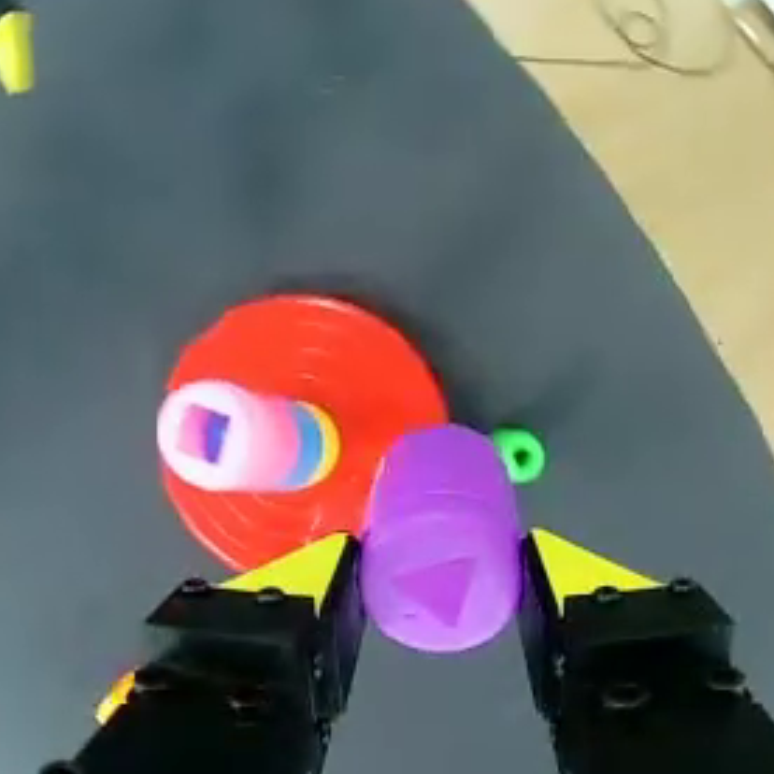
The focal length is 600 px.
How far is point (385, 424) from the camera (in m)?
0.321
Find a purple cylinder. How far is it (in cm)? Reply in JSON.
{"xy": [441, 570], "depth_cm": 10.2}
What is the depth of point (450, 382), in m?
0.348
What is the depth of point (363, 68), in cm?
37.1
